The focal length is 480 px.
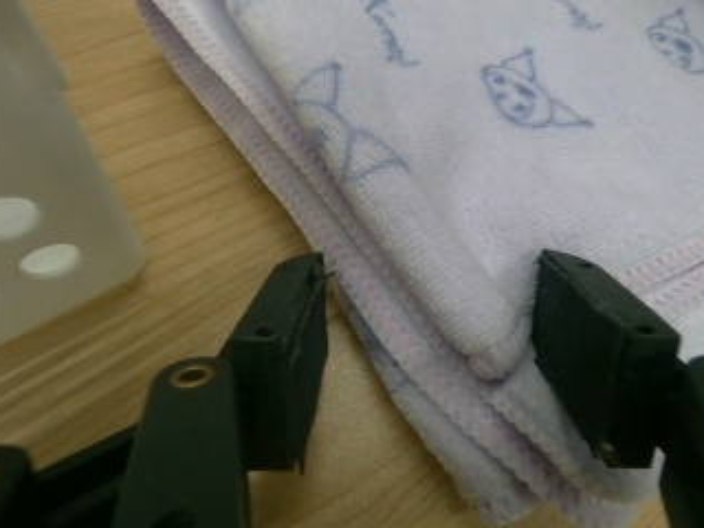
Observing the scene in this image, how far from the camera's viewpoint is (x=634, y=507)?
78 millimetres

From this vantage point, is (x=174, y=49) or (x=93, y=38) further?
(x=93, y=38)

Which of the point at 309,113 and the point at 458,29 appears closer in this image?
the point at 309,113

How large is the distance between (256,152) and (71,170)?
0.04m

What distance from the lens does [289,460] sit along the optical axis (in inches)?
2.73

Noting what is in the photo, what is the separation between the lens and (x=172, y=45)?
0.378ft

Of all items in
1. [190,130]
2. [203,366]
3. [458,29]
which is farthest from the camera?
[190,130]

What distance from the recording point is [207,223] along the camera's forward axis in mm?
122

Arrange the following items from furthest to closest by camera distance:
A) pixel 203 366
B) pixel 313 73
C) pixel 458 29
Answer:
pixel 458 29
pixel 313 73
pixel 203 366

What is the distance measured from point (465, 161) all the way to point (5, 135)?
7.2cm

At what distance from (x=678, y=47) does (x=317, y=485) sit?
14.9cm

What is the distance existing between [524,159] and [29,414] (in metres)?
0.11

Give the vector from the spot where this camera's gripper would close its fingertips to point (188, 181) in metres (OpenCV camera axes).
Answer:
(-0.060, -0.029, 0.015)

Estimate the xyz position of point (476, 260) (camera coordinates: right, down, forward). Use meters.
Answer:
(0.021, -0.001, 0.081)

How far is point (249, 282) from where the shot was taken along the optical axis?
0.12 meters

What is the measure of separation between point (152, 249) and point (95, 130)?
0.137 ft

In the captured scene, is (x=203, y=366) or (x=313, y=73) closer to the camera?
(x=203, y=366)

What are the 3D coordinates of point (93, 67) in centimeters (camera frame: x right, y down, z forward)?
(-7.5, -5.7, 14.3)

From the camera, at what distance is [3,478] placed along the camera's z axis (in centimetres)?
5.3

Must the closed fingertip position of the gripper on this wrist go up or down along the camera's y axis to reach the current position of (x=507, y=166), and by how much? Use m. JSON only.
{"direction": "up", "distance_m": 0.027}

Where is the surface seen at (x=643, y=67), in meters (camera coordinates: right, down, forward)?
(0.080, -0.054, 0.124)

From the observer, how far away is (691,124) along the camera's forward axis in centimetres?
11.0

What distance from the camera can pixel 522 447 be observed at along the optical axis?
79mm

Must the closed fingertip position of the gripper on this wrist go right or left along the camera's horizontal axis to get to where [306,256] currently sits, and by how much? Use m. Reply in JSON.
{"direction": "left", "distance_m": 0.026}

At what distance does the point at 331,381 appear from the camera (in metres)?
0.10

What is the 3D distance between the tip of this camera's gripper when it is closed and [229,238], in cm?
5.0

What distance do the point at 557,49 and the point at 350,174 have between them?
7.1cm
